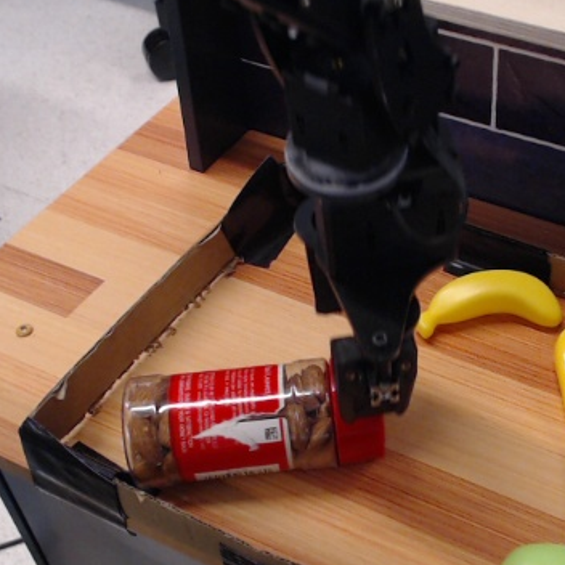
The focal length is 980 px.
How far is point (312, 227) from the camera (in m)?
0.379
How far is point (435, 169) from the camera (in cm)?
31.1
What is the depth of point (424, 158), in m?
0.314
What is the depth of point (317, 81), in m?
0.281
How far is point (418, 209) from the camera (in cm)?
32.2
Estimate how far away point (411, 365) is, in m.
0.345
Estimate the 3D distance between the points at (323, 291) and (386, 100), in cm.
15.2
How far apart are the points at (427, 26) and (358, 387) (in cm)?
13.2
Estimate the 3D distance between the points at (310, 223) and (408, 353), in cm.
7.3
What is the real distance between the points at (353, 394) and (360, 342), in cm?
2.2
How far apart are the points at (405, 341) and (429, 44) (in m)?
0.107
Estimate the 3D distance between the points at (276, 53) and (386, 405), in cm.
14.8
